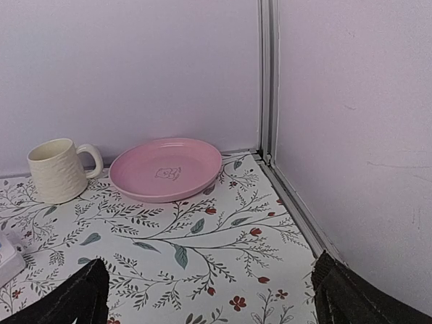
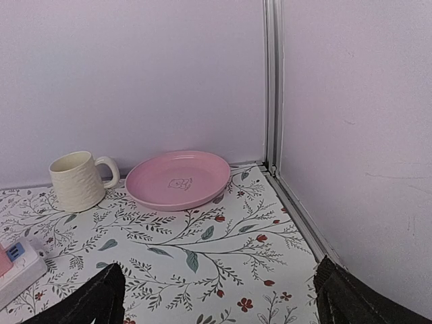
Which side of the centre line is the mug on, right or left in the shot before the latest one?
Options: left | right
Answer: left
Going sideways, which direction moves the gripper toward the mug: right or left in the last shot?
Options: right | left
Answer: left
